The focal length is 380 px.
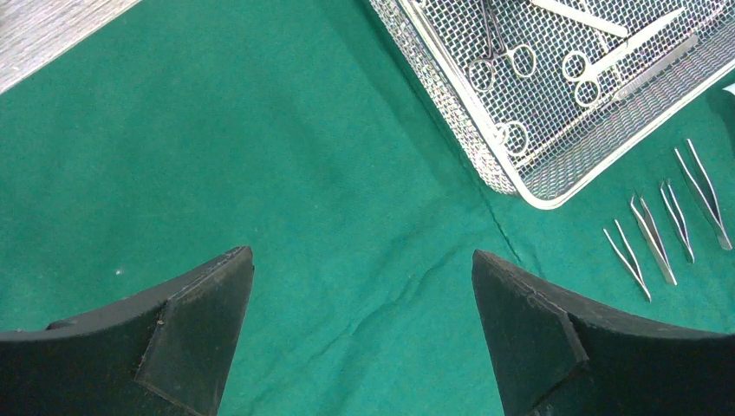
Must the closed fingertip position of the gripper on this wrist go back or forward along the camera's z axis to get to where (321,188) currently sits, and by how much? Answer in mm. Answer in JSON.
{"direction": "forward", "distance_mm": 164}

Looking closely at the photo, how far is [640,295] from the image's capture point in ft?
1.28

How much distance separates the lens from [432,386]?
1.169 feet

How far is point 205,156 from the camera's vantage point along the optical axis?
0.29 metres

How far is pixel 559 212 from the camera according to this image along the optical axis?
14.20 inches

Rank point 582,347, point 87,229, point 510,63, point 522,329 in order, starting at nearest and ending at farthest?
1. point 582,347
2. point 522,329
3. point 87,229
4. point 510,63

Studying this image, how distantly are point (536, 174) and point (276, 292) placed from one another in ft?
0.82

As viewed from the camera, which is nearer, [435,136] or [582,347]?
[582,347]

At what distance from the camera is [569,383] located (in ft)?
0.26

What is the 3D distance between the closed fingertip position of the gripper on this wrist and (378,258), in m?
0.18

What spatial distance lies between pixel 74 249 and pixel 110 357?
278 mm

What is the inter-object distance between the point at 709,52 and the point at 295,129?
0.38 metres

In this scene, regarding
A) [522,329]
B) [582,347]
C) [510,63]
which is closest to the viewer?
[582,347]

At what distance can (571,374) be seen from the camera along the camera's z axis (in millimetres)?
77

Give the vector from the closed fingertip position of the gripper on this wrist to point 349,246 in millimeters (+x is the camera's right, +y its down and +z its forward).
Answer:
(-13, 13, 174)

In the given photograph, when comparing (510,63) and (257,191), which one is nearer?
(257,191)

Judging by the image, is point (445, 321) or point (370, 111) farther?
point (445, 321)

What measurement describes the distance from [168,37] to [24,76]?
0.10 metres

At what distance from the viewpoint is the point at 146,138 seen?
28.3cm

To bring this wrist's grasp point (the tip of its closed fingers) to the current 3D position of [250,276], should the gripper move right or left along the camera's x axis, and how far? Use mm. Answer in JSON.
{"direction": "left", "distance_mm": 44}

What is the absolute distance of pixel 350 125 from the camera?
31.2 cm

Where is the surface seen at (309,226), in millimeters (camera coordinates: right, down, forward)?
(-48, 14, 315)

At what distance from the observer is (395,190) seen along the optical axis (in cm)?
32.6

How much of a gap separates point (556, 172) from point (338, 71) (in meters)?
0.20

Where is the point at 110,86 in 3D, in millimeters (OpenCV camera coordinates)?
(-190, -92, 274)

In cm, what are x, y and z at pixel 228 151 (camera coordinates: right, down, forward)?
(-11.0, -4.7, 29.5)

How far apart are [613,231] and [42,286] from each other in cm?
50.6
